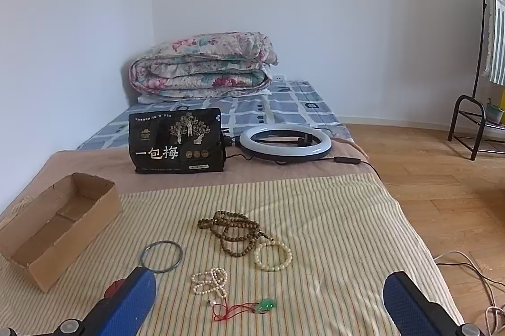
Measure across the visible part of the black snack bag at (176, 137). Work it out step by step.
Actual size ≈ 14.7 cm
Opposite edges: (175, 110), (178, 172)
Apparent size = sqrt((178 - 175)^2 + (172 - 110)^2) = 62 px
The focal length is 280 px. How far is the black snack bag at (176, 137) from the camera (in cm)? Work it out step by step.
Depth = focal length * actual size / apparent size = 280 * 14.7 / 62 = 66.4 cm
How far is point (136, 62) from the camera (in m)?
1.140
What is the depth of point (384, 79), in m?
1.723
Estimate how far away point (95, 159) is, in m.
0.716
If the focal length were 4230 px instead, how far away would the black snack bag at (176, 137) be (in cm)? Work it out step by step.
Depth = focal length * actual size / apparent size = 4230 * 14.7 / 62 = 1002.9 cm
